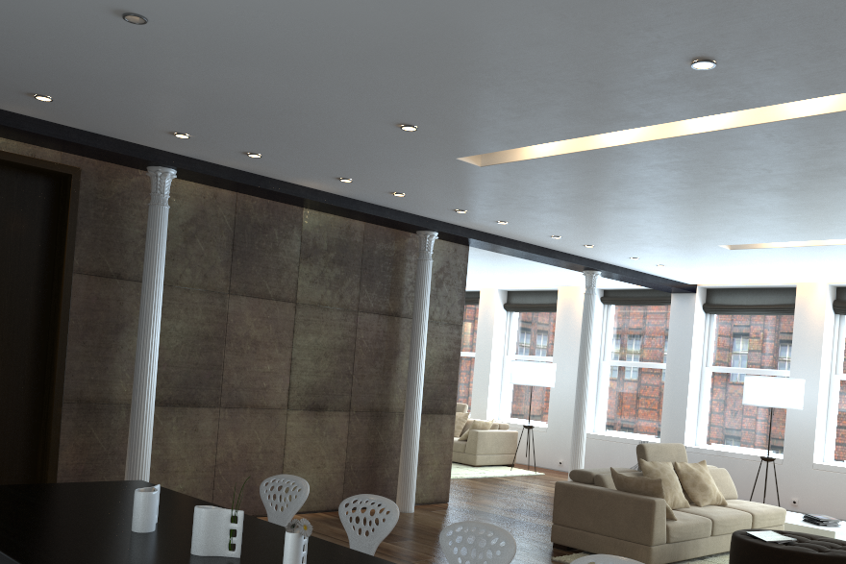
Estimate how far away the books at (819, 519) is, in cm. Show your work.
Opposite edges: (802, 518), (839, 521)
Physical span: about 39.0 cm
Span in pixels = sqrt((839 - 802)^2 + (521 - 518)^2) = 37 px
Focal length: about 850 px
Depth = focal length * physical span / span in pixels = 850 * 39.0 / 37 = 895.9 cm
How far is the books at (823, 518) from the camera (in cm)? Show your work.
Opposite edges: (803, 518), (839, 520)
Physical span: about 38.7 cm
Span in pixels = sqrt((839 - 803)^2 + (520 - 518)^2) = 36 px
Depth = focal length * physical span / span in pixels = 850 * 38.7 / 36 = 913.8 cm
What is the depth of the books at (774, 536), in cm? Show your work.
Opposite edges: (747, 533), (796, 539)
Physical span: about 38.5 cm
Span in pixels = sqrt((796 - 747)^2 + (539 - 533)^2) = 49 px
Depth = focal length * physical span / span in pixels = 850 * 38.5 / 49 = 667.9 cm
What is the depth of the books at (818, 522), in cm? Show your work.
Opposite edges: (802, 519), (839, 524)
Physical span: about 38.9 cm
Span in pixels = sqrt((839 - 802)^2 + (524 - 519)^2) = 37 px
Depth = focal length * physical span / span in pixels = 850 * 38.9 / 37 = 893.6 cm
